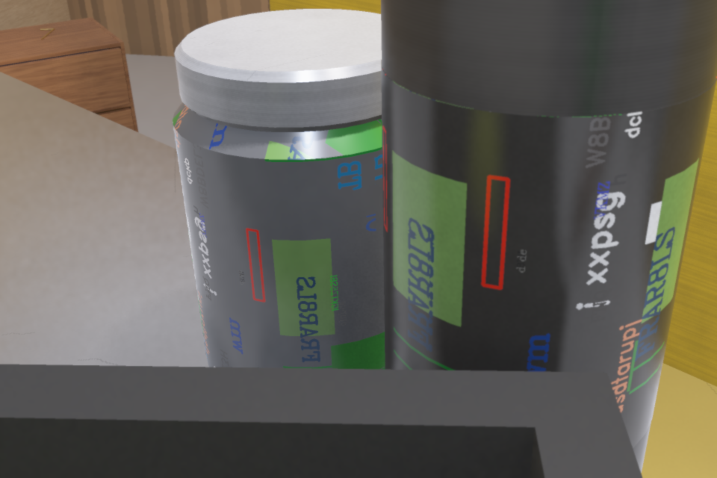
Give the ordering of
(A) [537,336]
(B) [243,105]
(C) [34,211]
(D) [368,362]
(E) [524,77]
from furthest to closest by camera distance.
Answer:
1. (C) [34,211]
2. (D) [368,362]
3. (B) [243,105]
4. (A) [537,336]
5. (E) [524,77]

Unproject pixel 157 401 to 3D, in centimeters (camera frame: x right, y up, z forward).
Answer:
(-3.2, -2.6, 13.0)

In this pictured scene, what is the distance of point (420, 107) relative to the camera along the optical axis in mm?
136

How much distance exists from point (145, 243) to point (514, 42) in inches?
9.49

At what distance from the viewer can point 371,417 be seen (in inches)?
4.93

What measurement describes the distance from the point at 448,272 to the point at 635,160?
3.7cm

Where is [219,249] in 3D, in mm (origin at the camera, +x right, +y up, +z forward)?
(-36, -3, 214)

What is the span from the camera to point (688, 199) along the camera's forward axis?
144 mm

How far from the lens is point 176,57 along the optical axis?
0.679 feet

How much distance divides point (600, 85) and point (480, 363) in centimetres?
5.6

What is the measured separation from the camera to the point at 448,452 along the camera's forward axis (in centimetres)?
12.6

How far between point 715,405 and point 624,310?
0.115 metres

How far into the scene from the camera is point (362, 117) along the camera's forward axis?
196mm

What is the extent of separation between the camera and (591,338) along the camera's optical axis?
145mm

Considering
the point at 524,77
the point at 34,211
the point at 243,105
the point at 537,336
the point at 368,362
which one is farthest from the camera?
the point at 34,211

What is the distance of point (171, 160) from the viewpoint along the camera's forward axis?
41.0 cm

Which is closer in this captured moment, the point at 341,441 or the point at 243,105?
the point at 341,441

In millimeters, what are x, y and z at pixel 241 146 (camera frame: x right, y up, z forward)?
(-28, 22, 197)

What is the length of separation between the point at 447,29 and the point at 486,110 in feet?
0.046

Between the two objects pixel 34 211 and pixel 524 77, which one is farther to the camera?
pixel 34 211

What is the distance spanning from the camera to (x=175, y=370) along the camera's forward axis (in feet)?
0.449

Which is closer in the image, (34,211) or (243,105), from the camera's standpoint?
(243,105)

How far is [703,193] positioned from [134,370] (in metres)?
0.453
